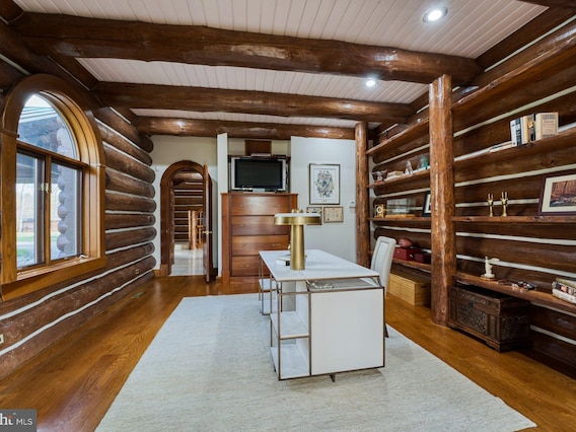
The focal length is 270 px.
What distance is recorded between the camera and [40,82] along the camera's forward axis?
252 cm

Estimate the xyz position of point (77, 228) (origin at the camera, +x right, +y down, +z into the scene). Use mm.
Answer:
(-2562, 155, 3353)

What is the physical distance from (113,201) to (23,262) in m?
1.52

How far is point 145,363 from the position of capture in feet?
7.41

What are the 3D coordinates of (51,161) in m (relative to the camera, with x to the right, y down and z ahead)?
(-2.41, -0.55, 2.80)

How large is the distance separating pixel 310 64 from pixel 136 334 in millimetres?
3280

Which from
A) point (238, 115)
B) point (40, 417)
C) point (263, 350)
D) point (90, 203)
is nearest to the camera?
point (40, 417)

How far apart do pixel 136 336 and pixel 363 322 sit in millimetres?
2292

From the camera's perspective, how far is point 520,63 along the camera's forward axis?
258 cm

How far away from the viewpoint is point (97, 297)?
3.43m

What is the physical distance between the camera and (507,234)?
8.78 feet

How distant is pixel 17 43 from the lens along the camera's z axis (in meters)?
2.31

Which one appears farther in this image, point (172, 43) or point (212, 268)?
point (212, 268)

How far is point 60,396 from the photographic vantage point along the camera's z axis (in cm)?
187

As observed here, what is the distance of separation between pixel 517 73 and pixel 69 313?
4782mm

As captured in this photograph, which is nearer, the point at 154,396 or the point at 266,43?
the point at 154,396

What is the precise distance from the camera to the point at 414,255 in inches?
154

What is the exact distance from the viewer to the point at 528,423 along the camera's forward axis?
1543 mm

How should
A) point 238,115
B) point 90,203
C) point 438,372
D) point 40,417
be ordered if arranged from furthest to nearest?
point 238,115, point 90,203, point 438,372, point 40,417

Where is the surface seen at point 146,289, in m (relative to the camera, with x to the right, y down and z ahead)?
(-2.36, 1.23, 4.58)

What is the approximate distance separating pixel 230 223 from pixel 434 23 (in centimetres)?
399

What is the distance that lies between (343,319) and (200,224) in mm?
9619

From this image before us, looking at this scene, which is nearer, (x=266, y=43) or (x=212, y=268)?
(x=266, y=43)
